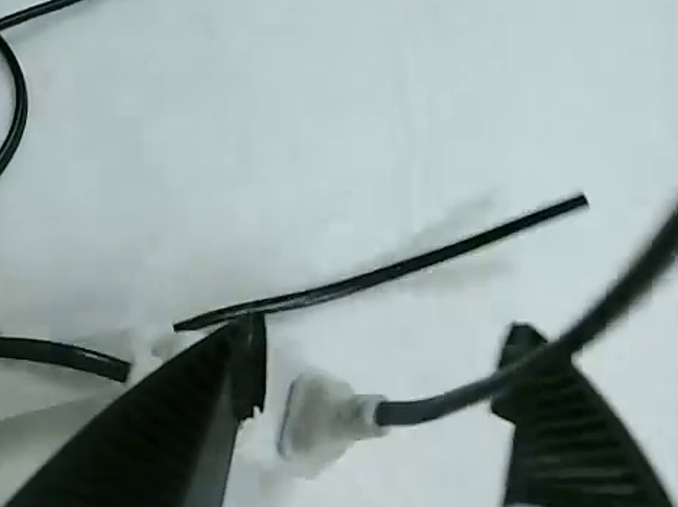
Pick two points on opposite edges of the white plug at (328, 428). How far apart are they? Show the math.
True span ≈ 2.6 cm
Endpoints: (283, 419), (371, 438)
Apparent span = sqrt((371 - 283)^2 + (438 - 419)^2) = 90 px
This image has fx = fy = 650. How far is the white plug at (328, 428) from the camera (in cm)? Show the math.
Distance = focal length * true span / apparent span = 650 * 2.6 / 90 = 18.8 cm
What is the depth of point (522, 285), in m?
0.209
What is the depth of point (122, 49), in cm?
23.0
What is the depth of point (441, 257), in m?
0.212
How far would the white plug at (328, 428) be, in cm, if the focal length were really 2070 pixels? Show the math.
Distance = focal length * true span / apparent span = 2070 * 2.6 / 90 = 59.8 cm
